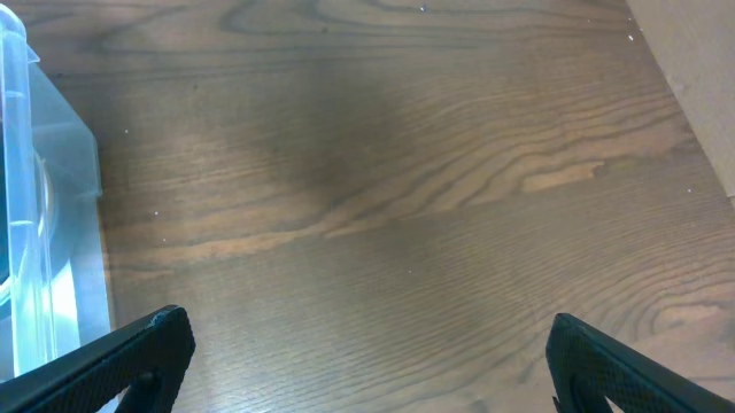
Looking at the gripper, is the container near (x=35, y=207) off to its left or its right?
left
tcp to the container along the approach axis, how far
I need it in cm. Round it.
about 11 centimeters
